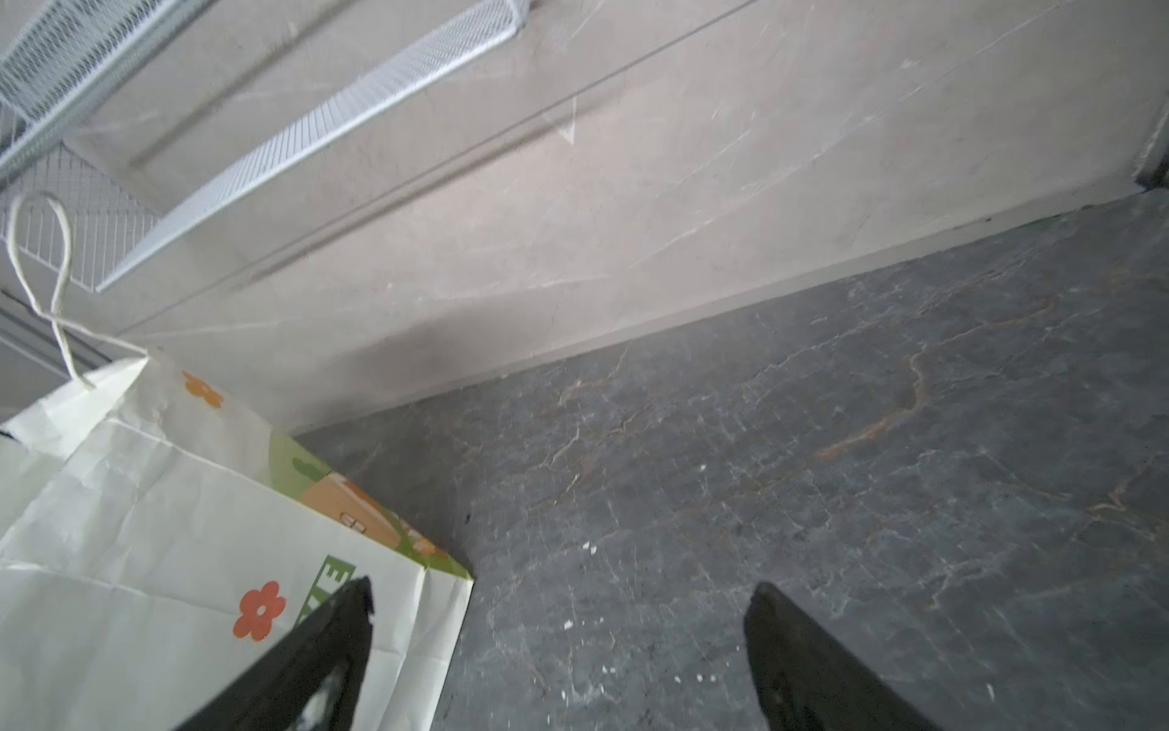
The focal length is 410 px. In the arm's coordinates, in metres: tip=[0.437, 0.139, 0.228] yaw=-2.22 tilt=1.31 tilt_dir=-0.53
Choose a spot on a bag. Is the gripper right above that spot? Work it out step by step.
Bag: pixel (126, 538)
Where the gripper would land: below the image
Offset right in the image ≈ -0.211 m
Offset up in the image ≈ 0.052 m
Image right, in the arm's axes = (cos(yaw), sin(yaw)) = (cos(-2.22), sin(-2.22)) = (-0.605, -0.797)
Image up, in the arm's axes = (-sin(yaw), cos(yaw)) = (0.797, -0.605)
Move = offset right × image right + offset up × image up = -0.211 × (-0.605, -0.797) + 0.052 × (0.797, -0.605) = (0.169, 0.137) m
Target = tip + move = (0.437, 0.139) + (0.169, 0.137) = (0.606, 0.276) m
Distance to move = √(0.169² + 0.137²) = 0.218 m
Lined up (within 0.02 m)? 0.218 ≥ 0.02, so no
